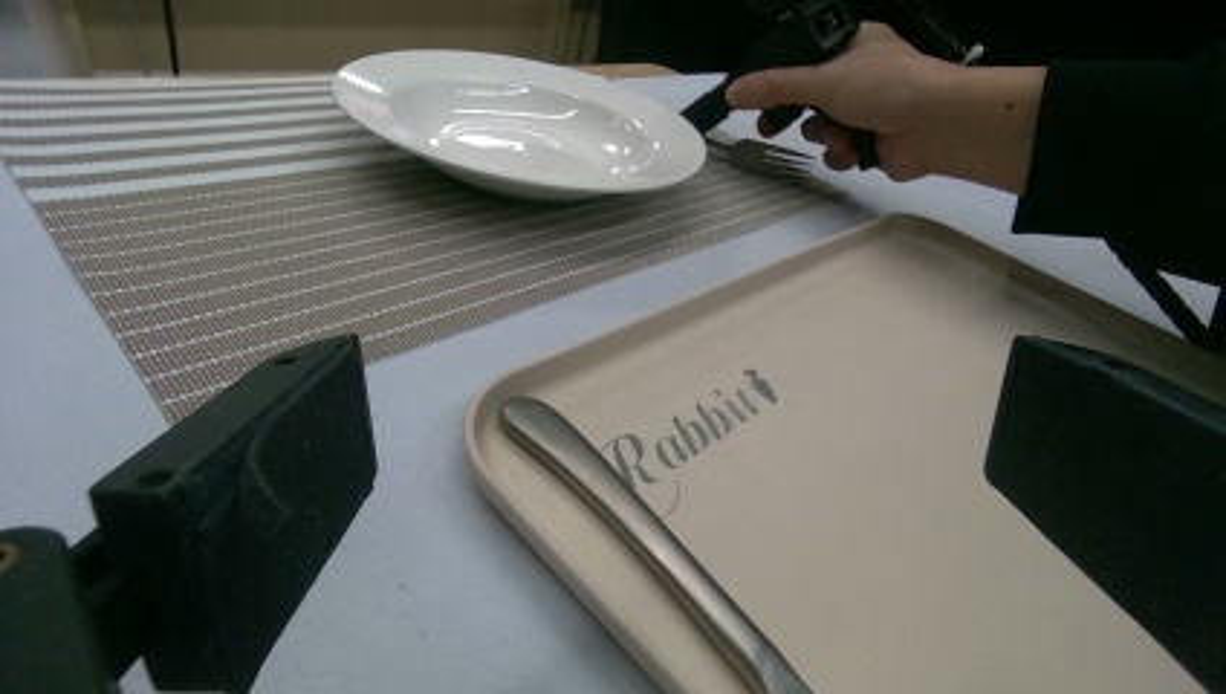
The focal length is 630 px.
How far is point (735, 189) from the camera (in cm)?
43.3
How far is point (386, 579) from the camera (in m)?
0.159
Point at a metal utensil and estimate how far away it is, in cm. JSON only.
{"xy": [539, 426], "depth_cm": 20.1}
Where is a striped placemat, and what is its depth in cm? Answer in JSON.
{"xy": [258, 232], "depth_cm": 26.9}
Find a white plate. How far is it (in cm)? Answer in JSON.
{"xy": [542, 134], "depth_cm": 41.7}
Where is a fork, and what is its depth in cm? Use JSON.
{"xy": [759, 157], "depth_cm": 48.7}
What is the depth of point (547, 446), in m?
0.196
